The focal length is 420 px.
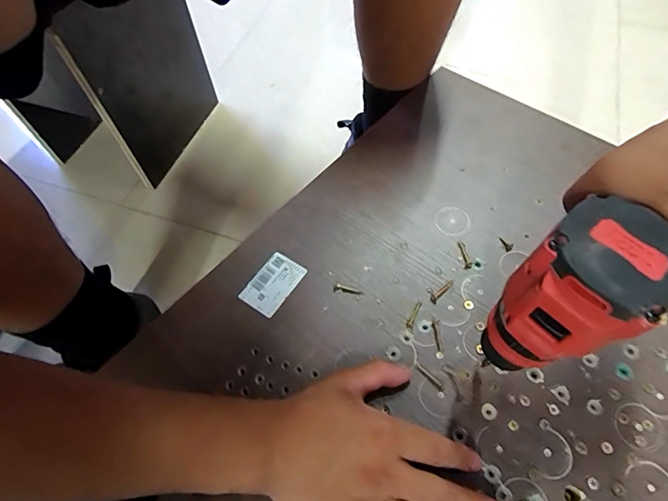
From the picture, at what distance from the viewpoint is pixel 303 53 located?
94.8cm

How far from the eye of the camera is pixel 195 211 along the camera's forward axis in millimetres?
731

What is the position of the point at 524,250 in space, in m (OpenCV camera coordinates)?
(0.188, 0.000, 0.415)

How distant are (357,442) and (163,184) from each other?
2.072 ft

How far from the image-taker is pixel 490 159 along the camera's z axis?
47.7 cm

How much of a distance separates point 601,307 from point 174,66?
0.732 meters

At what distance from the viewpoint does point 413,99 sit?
53.4cm

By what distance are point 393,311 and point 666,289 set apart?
0.237 meters

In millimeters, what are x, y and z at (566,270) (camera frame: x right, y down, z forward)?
(100, 9, 180)

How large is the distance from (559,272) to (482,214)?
0.267 metres

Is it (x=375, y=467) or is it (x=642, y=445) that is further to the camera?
(x=642, y=445)

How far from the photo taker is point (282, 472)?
0.287m

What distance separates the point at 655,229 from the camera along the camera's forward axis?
184 millimetres

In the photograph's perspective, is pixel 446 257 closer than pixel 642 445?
No

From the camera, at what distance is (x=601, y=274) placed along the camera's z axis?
6.73 inches

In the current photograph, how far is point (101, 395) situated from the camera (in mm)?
244

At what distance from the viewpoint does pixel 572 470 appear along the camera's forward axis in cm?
31.6

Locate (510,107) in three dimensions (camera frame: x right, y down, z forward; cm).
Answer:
(21.9, -17.8, 52.3)

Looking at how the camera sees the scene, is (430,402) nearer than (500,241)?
Yes

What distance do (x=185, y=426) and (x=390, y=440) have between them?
136mm

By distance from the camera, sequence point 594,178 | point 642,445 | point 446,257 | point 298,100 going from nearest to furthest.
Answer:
point 594,178 → point 642,445 → point 446,257 → point 298,100

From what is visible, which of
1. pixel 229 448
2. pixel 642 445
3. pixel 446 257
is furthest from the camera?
pixel 446 257

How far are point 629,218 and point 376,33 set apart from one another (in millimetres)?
393
